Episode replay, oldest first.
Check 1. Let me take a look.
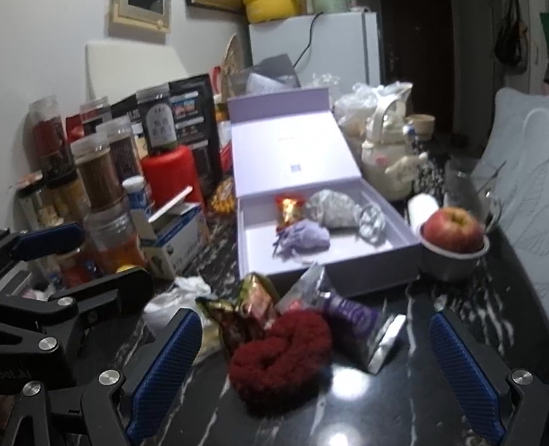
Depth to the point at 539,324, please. Approximately 25.5 centimeters
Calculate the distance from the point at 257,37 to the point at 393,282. Approximately 114.1 centimeters
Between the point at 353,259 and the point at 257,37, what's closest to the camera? The point at 353,259
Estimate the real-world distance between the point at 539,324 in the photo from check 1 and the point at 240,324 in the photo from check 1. Approximately 34.7 centimeters
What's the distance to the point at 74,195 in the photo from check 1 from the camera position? Approximately 46.5 centimeters
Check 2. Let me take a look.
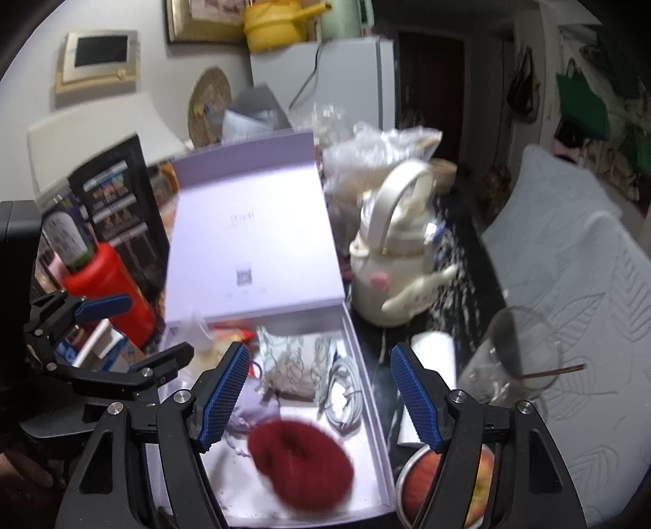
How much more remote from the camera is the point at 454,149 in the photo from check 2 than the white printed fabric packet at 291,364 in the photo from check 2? Approximately 267.5 centimeters
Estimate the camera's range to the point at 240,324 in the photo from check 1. Approximately 29.4 centimeters
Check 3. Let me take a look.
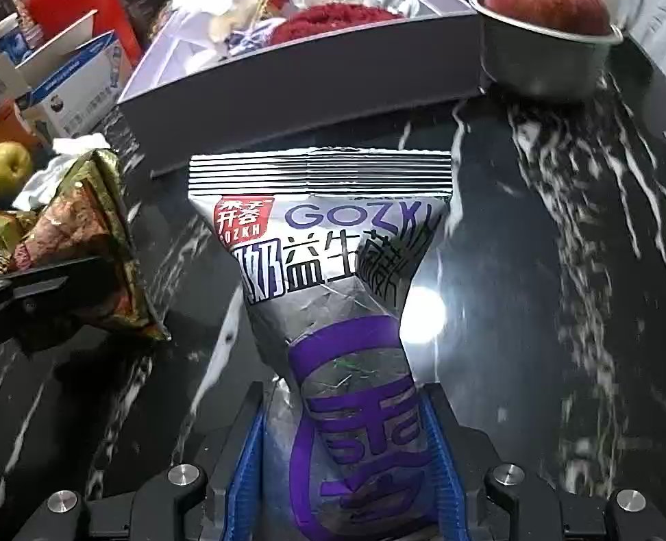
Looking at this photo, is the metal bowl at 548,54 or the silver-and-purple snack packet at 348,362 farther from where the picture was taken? The metal bowl
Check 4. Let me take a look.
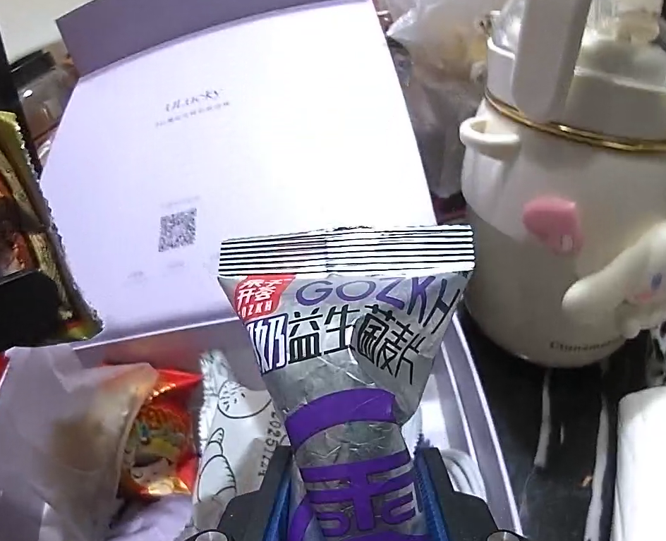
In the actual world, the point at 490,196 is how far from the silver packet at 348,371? Approximately 10.3 centimeters
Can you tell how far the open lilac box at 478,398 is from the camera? Approximately 12.6 centimeters
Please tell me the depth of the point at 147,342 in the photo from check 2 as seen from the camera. Approximately 31.5 centimeters
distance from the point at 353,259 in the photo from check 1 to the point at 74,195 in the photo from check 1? Approximately 46.7 centimeters
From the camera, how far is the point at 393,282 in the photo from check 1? Approximately 37.0 centimeters
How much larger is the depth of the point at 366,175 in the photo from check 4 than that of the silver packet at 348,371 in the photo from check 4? Approximately 10.9 centimeters
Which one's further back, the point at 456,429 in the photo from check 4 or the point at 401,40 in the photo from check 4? The point at 401,40 in the photo from check 4
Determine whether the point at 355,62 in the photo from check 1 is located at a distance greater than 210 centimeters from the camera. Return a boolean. False
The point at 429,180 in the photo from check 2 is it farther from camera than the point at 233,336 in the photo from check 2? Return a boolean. False
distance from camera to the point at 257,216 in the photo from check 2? Approximately 32.4 centimeters
